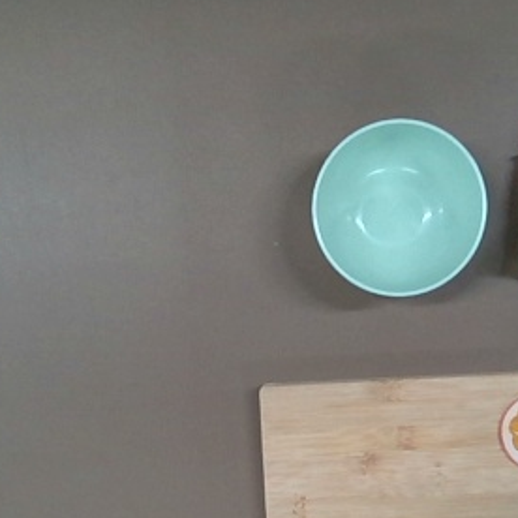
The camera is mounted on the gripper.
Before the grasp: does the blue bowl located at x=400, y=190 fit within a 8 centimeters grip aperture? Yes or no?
No
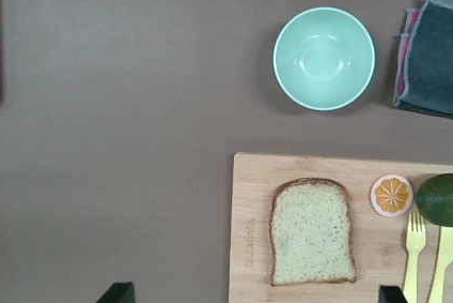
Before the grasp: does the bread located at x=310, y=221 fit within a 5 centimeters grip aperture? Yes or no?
No
